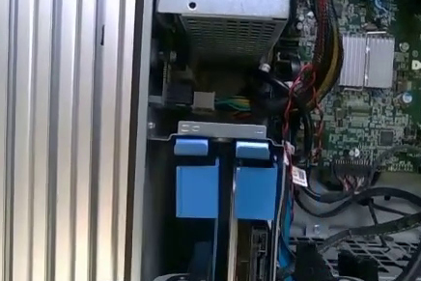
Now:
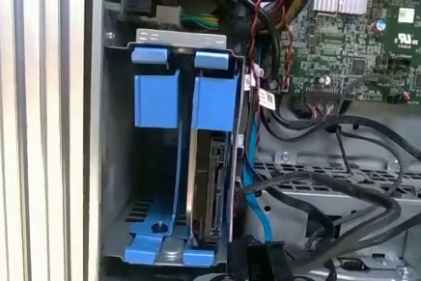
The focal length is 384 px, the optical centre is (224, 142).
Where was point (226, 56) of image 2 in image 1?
[266, 146]
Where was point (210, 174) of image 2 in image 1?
[252, 263]
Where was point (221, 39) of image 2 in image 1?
[261, 129]
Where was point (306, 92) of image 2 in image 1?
[336, 164]
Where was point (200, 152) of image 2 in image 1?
[241, 241]
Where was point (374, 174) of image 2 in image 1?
[411, 248]
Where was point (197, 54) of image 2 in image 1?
[238, 145]
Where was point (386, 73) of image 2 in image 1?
[416, 144]
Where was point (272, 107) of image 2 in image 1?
[304, 184]
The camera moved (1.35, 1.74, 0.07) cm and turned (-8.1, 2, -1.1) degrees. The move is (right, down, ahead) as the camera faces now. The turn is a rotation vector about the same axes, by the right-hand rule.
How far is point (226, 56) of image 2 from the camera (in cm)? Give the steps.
Match in image 1: (266, 146)
Lens distortion: small
Corrected for the turn = (266, 146) rotated by (8.1, -2, 1.1) degrees = (253, 92)
Shift in y = 92 - 56 = 36 px
Pixels from centre = 92 - 142 = -50 px
Depth = (focal length * move down - pixels from centre * move ahead) / shift = (384 * 1.74 - (-50) * 0.07) / 36 = (668.16 - (-3.5)) / 36 = 671.66 / 36 = 18.7 cm
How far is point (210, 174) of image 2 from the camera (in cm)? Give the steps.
Match in image 1: (252, 263)
Lens distortion: small
Corrected for the turn = (252, 263) rotated by (8.1, -2, 1.1) degrees = (236, 206)
Shift in y = 206 - 174 = 32 px
Pixels from centre = 206 - 142 = 64 px
Depth = (focal length * move down - pixels from centre * move ahead) / shift = (384 * 1.74 - 64 * 0.07) / 32 = (668.16 - 4.48) / 32 = 663.68 / 32 = 20.7 cm
